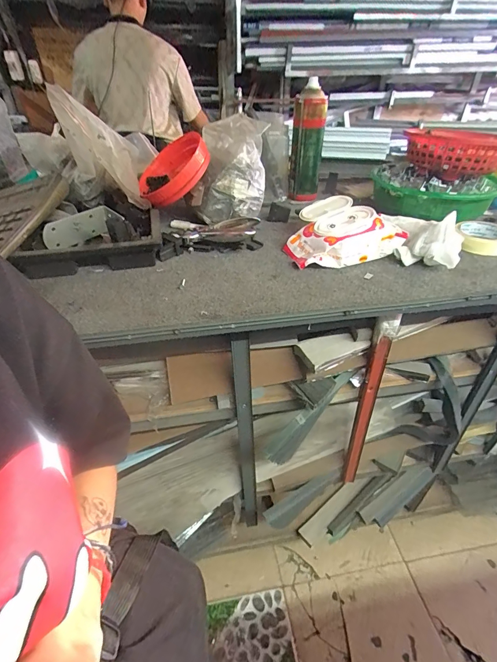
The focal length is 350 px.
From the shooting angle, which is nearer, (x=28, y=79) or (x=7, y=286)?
(x=7, y=286)

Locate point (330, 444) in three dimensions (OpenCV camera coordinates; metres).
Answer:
(0.186, 0.259, 0.797)

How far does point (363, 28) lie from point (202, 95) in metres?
0.955

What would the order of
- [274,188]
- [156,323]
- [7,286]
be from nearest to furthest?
[7,286] < [156,323] < [274,188]

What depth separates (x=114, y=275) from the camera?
1.699 feet

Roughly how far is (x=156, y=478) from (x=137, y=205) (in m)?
0.555

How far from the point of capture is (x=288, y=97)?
1660mm

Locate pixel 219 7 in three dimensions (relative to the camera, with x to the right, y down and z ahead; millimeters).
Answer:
(-128, -1415, 1533)

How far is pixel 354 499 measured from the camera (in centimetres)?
104.8

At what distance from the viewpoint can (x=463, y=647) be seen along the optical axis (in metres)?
0.951

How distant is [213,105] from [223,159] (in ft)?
5.446

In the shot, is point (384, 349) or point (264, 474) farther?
point (264, 474)

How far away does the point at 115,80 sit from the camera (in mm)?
1221

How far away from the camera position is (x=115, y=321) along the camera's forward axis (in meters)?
0.429

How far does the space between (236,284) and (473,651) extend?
1202 mm

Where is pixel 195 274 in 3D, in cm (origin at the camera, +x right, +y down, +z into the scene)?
(-7.9, -8.5, 52.2)

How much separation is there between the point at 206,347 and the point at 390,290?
29.3 cm

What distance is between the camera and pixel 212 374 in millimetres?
597

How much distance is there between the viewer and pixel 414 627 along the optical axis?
982 mm

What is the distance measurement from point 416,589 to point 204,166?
4.179ft

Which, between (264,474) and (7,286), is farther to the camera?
(264,474)

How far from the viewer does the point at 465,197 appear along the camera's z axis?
574 mm

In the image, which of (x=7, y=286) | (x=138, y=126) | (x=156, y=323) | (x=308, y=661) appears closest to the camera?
(x=7, y=286)
